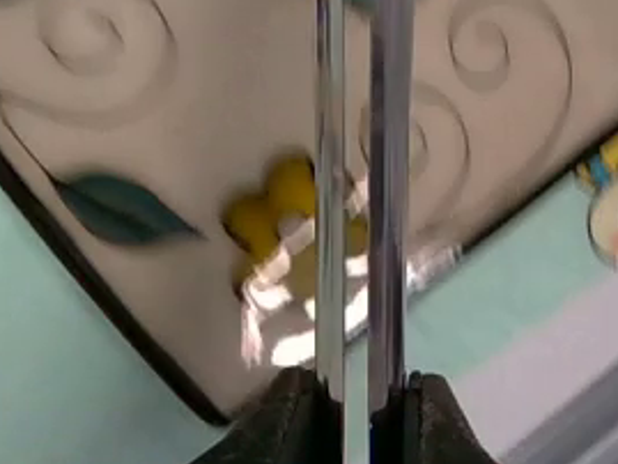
The vector from the spot at pixel (433, 138) to the plate at pixel (141, 31) has a length of 94 mm.
The range from the camera to the plate at pixel (141, 31) is 258 mm.
The camera sees the spot at pixel (49, 400) at a depth of 273 mm.
For the spot at pixel (17, 28) versus the spot at pixel (616, 384), the deeper object is the spot at pixel (616, 384).
In the comparison between the spot at pixel (506, 435) and the spot at pixel (72, 426), the closer to the camera is the spot at pixel (72, 426).
